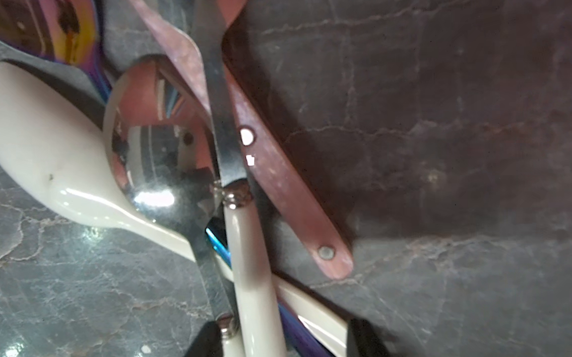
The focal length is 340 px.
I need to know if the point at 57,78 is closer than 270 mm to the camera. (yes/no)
Yes.
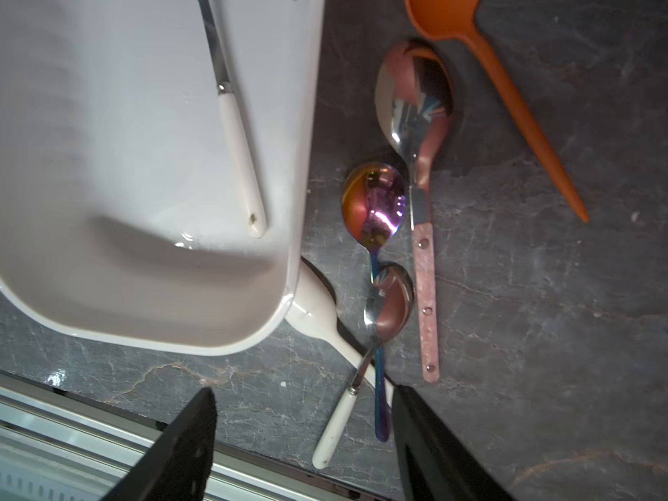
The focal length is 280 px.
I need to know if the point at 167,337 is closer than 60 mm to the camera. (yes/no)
No.
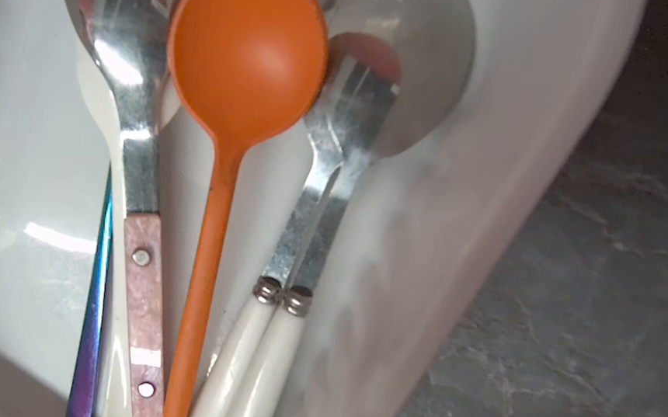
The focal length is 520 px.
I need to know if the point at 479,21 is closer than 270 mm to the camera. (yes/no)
Yes.
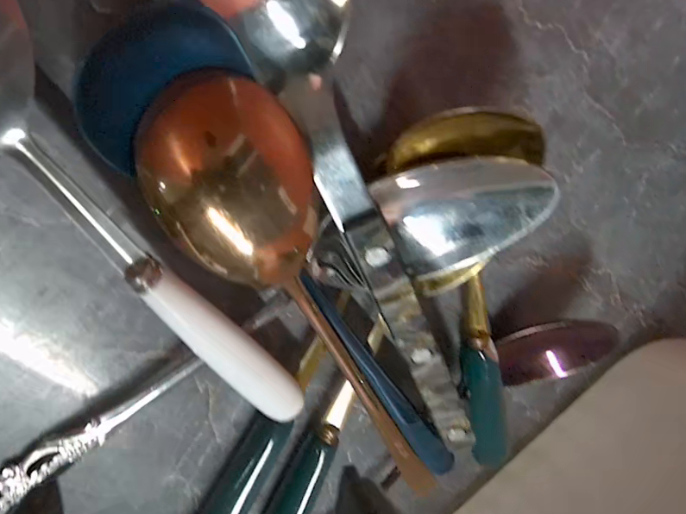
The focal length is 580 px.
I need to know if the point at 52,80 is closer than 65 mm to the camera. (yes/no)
No.
